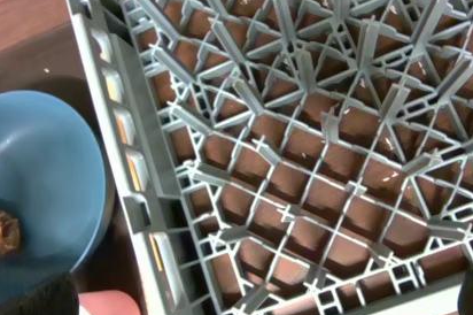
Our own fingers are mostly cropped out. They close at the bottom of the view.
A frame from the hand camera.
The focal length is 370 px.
- Check the distance from my fingertips to the large blue bowl at column 16, row 161.
(A) 153 cm
(B) 41 cm
(C) 80 cm
- (B) 41 cm
